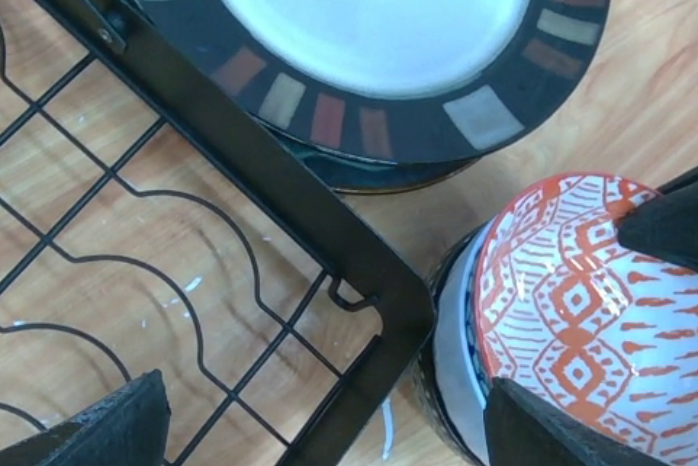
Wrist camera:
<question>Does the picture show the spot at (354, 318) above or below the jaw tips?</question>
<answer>Above.</answer>
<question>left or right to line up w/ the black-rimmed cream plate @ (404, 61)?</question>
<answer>Right.</answer>
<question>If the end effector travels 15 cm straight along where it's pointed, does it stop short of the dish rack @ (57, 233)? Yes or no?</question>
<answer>No.</answer>
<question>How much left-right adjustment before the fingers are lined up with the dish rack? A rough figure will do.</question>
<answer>Left 10 cm.</answer>
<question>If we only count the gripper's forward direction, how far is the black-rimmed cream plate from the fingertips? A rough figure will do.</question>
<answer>~17 cm.</answer>
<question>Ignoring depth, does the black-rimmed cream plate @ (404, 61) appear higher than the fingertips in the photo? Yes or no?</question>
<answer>Yes.</answer>
